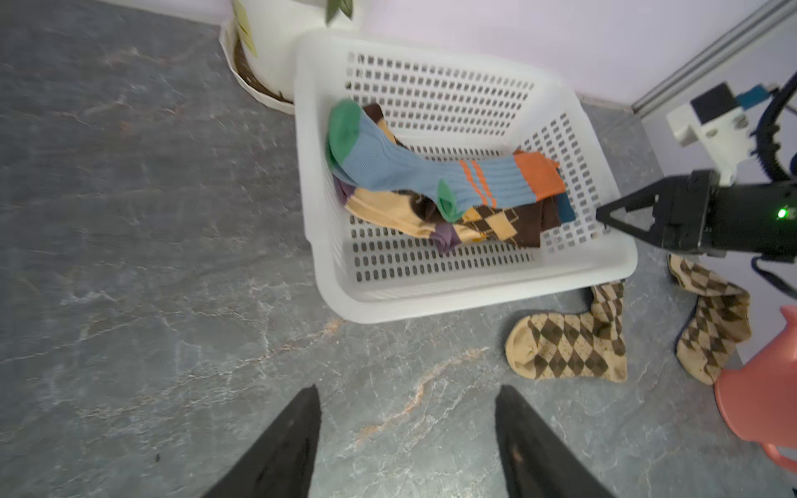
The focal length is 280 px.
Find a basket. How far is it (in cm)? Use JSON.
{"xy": [463, 106], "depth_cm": 35.9}
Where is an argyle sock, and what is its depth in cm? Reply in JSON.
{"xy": [718, 327], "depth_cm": 46.9}
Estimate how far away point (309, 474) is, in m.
0.09
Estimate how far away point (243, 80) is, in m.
0.34
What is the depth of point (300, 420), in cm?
7.9
